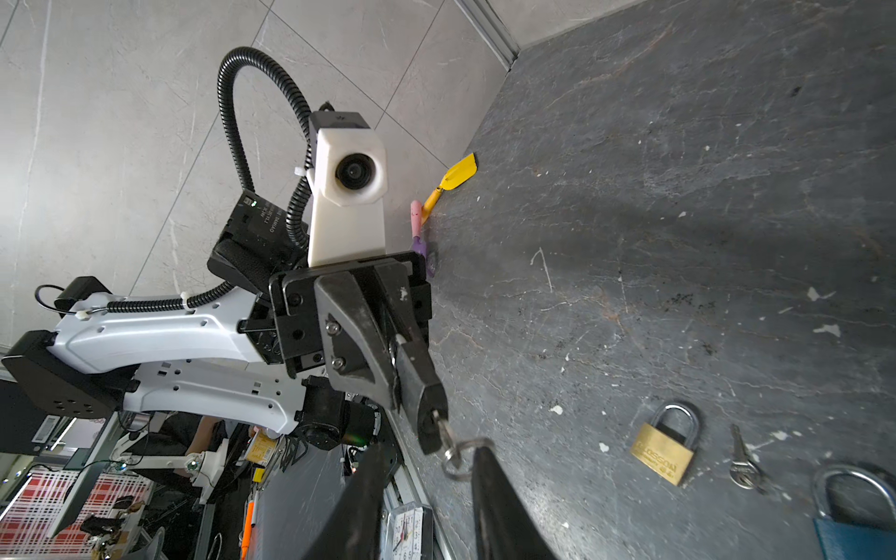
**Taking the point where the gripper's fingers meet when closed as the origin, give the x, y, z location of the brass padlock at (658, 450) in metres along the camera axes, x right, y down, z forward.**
(0.178, 0.071, 0.145)

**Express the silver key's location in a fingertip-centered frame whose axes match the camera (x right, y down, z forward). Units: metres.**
(0.213, 0.070, 0.114)

